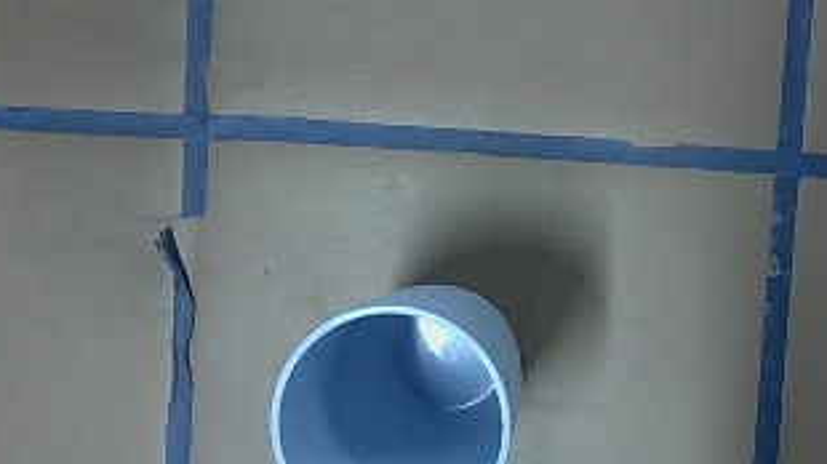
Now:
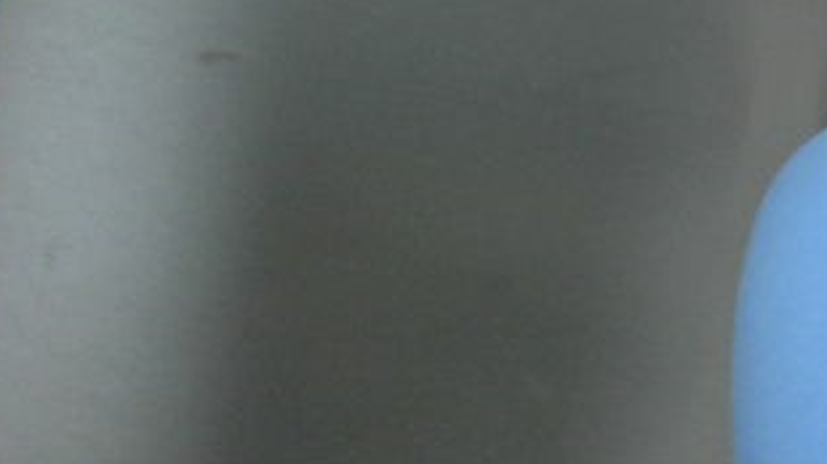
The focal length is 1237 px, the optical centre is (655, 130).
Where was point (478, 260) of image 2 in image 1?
out of view
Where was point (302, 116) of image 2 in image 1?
out of view
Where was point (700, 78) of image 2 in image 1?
out of view
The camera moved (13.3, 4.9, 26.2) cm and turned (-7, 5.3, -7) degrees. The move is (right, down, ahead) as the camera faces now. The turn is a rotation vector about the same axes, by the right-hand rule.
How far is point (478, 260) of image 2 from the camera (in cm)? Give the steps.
Match in image 1: out of view, so can't triangulate
Depth ≈ 26.8 cm
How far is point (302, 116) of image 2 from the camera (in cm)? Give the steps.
Match in image 1: out of view, so can't triangulate
Depth ≈ 25.9 cm
